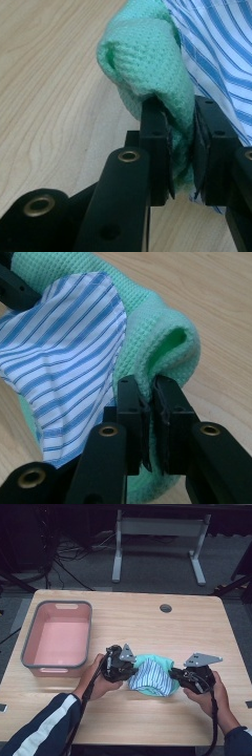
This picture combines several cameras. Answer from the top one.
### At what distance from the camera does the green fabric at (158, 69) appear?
8.4 centimetres

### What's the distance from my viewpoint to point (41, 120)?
18.5 centimetres

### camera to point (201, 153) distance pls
8.2 centimetres

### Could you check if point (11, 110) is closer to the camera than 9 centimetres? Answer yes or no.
No

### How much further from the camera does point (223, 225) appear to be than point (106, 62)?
4.2 centimetres

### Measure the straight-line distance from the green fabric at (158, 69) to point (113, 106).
9.8 centimetres

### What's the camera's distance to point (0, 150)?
18.1 centimetres

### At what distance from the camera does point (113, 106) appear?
18.0 centimetres

